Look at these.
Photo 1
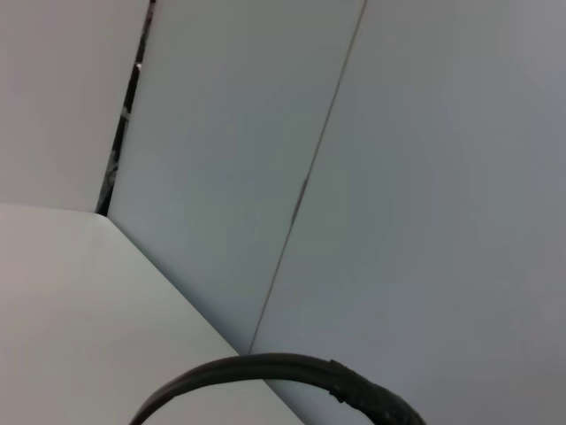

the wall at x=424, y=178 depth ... 17 inches
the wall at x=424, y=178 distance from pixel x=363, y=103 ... 4 inches
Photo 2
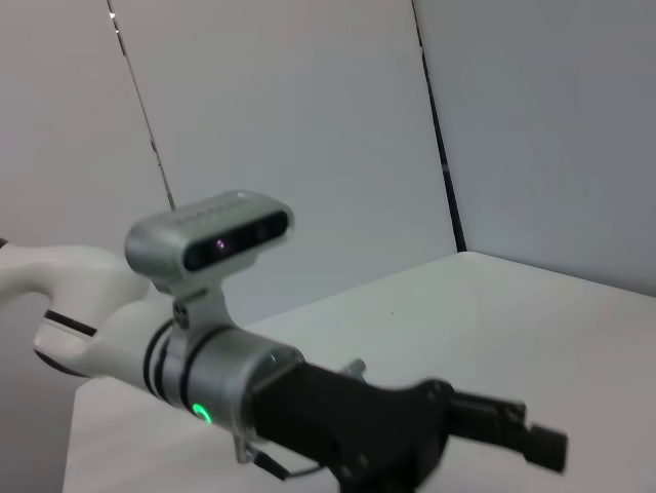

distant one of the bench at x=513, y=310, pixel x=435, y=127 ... pixel x=435, y=127
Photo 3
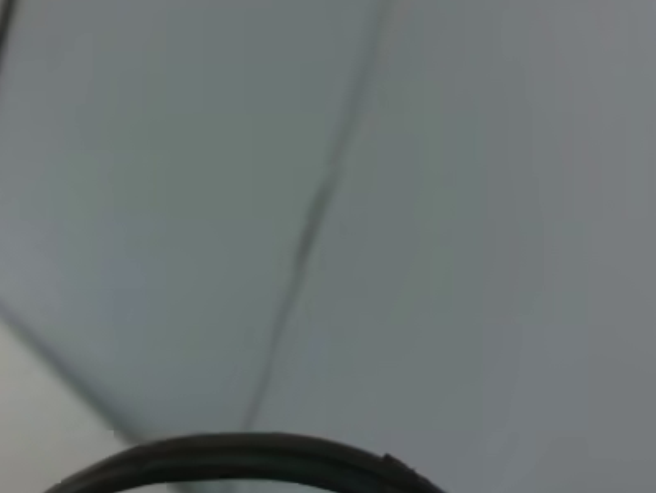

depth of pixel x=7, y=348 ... 29 inches
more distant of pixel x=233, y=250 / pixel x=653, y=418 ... pixel x=233, y=250
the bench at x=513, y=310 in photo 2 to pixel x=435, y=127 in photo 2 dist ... 13 inches
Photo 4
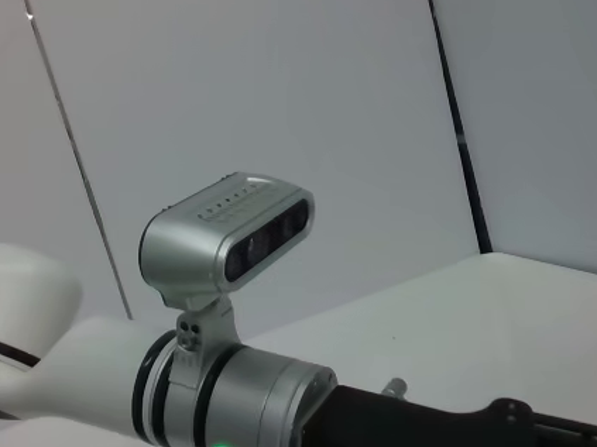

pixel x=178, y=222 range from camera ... 14 inches
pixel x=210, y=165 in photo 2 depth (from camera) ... 32 inches
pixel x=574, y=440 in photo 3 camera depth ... 18 inches
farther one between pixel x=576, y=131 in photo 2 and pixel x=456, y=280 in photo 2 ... pixel x=456, y=280 in photo 2
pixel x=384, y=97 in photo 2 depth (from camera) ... 35 inches
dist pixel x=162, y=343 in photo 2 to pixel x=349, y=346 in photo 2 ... 15 inches
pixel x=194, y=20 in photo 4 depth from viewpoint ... 32 inches
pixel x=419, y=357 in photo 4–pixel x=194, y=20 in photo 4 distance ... 15 inches
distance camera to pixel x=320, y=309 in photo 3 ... 22 inches
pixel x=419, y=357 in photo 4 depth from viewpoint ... 29 inches
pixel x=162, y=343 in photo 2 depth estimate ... 14 inches
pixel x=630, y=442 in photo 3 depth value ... 17 inches
